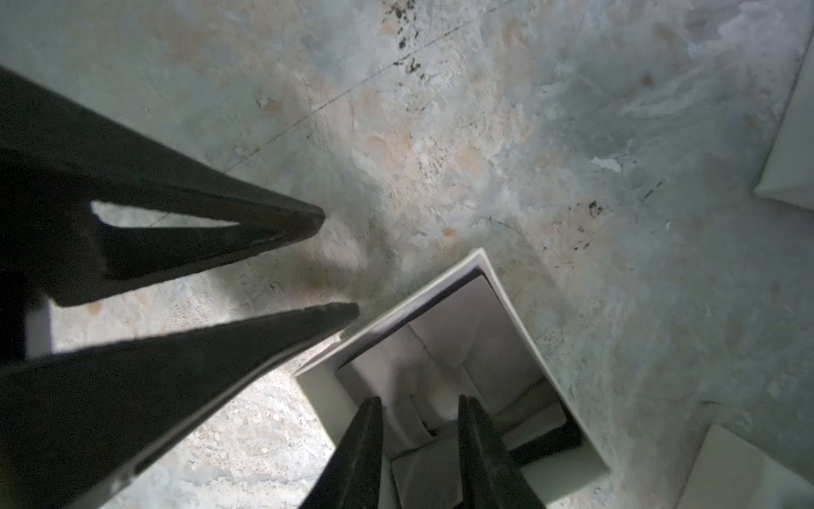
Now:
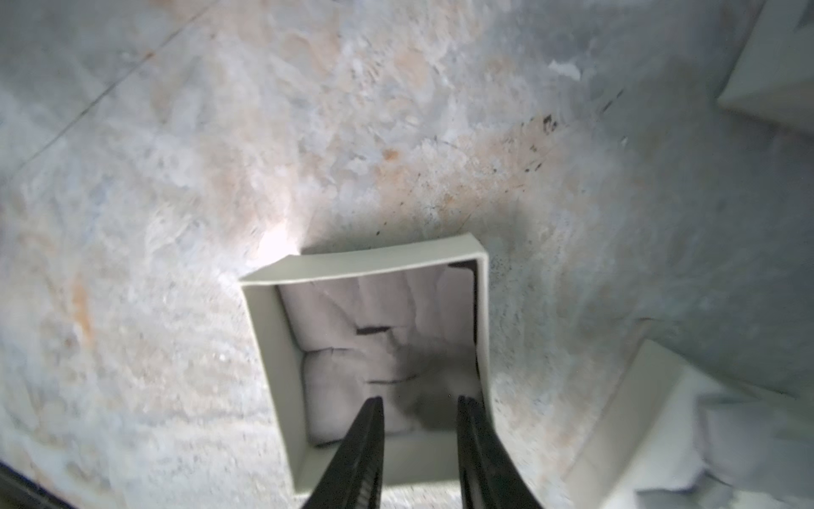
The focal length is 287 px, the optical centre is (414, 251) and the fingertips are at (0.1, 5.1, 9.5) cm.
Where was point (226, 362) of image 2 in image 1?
[279, 421]
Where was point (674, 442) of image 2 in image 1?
out of view
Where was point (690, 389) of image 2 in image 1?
[776, 490]
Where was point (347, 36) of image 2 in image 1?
[417, 137]
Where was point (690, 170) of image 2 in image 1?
[737, 253]
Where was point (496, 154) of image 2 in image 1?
[546, 234]
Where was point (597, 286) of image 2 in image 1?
[654, 363]
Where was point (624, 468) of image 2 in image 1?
out of view
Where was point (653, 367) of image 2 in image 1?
[727, 459]
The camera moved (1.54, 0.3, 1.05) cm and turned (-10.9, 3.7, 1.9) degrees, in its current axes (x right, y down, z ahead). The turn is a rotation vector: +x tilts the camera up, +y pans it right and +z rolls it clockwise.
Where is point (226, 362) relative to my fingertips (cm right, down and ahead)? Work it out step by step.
In image 1: (279, 421)
Lens distortion: small
With the camera's turn undone = (279, 421) rotated by (10.9, -3.7, -1.9) degrees = (274, 362)
Disparity in x = 274 - 226 = 48 px
Pixels from centre = 274 - 414 = -140 px
Depth = (focal length * move right - pixels from centre * move ahead) / disparity = (287 * 1.54 - (-140) * 1.05) / 48 = (441.98 - (-147)) / 48 = 588.98 / 48 = 12.3 cm
Right of the camera ≈ -8.1 cm
Down from the camera ≈ 4.5 cm
From the fingertips = (right, down, depth) - fingertips = (-8.1, 4.5, 12.3) - (0.1, 5.1, 9.5) = (-8.2, -0.6, 2.8) cm
Between the fingers? no
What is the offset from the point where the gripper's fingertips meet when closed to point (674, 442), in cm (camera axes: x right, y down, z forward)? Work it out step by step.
In image 1: out of view, so can't triangulate
Depth ≈ 10.3 cm
Right of the camera ≈ 9.4 cm
Down from the camera ≈ 6.4 cm
From the fingertips = (right, down, depth) - fingertips = (9.4, 6.4, 10.3) - (0.1, 5.1, 9.5) = (9.3, 1.3, 0.8) cm
Between the fingers? no
